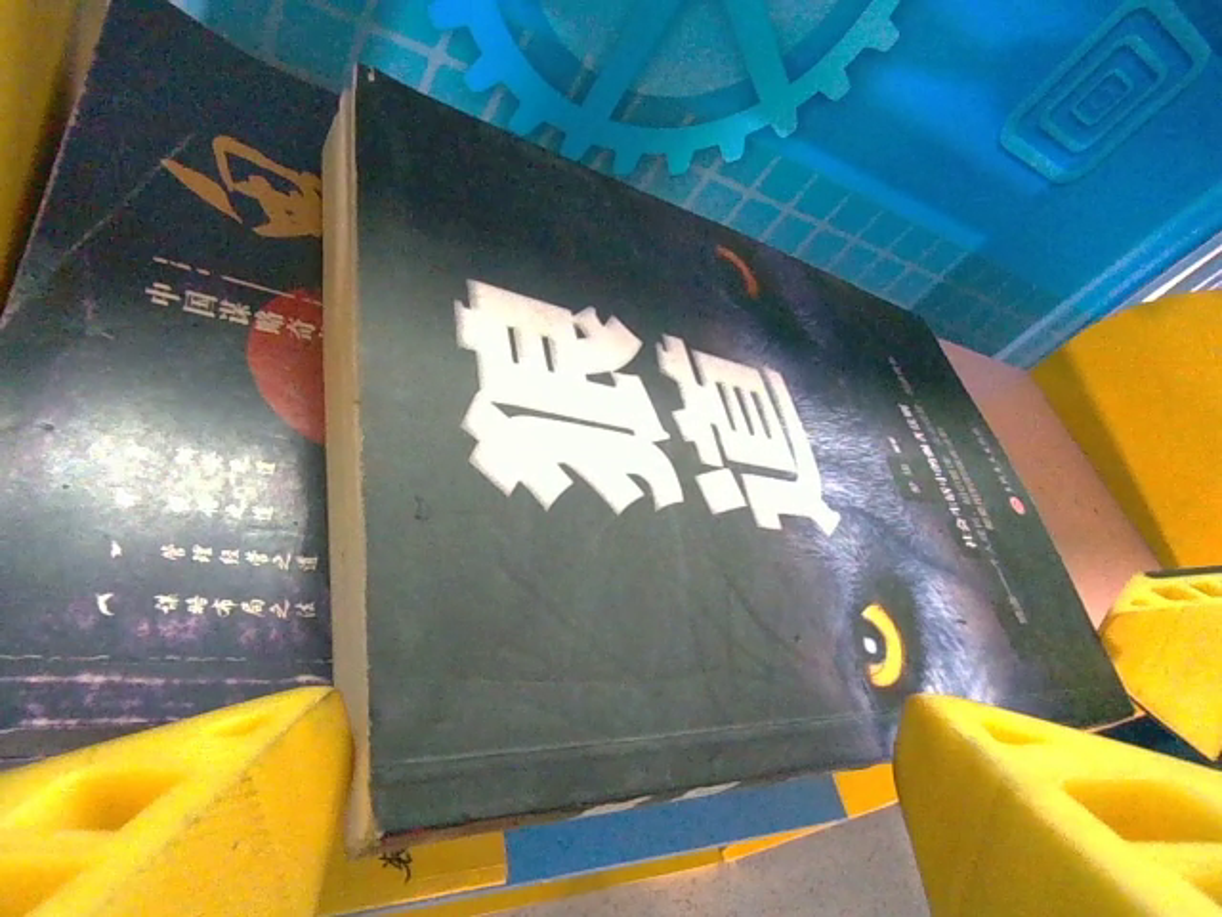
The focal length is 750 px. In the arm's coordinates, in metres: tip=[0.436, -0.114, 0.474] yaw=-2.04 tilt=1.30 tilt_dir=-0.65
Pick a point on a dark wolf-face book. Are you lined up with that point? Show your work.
Dark wolf-face book: pixel (650, 518)
Going straight down, the gripper lands at: (566, 766)
Gap right in the picture: about 0.011 m
Gap up in the picture: about 0.046 m
Picture right, in the arm's axes = (cos(yaw), sin(yaw)) = (cos(-2.04), sin(-2.04)) = (-0.452, -0.892)
Picture up, in the arm's axes = (-sin(yaw), cos(yaw)) = (0.892, -0.452)
Move = gap right * picture right + gap up * picture up = 0.011 * (-0.452, -0.892) + 0.046 * (0.892, -0.452) = (0.036, -0.031) m
Goal = tip + move = (0.436, -0.114) + (0.036, -0.031) = (0.472, -0.145) m
Distance to move = sqrt(0.036^2 + (-0.031)^2) = 0.048 m
Lined up (within 0.02 m)? 0.048 >= 0.02, so no
